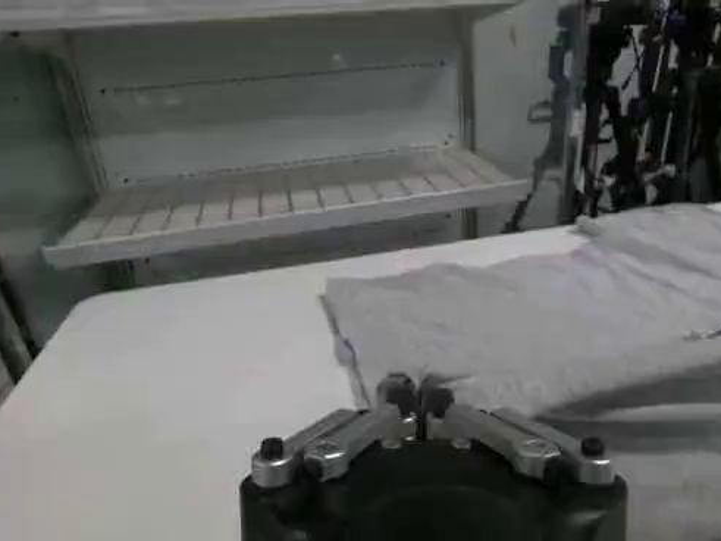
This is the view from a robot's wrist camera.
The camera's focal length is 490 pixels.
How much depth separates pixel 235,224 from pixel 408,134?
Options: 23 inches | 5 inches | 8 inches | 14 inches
14 inches
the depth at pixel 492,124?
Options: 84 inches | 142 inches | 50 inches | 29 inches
50 inches
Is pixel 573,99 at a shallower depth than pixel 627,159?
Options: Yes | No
Yes
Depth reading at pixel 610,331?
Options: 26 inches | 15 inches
15 inches
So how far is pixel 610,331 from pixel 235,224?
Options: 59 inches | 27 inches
27 inches
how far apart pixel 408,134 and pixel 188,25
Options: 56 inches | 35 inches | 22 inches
22 inches
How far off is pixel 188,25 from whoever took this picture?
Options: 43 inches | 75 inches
43 inches
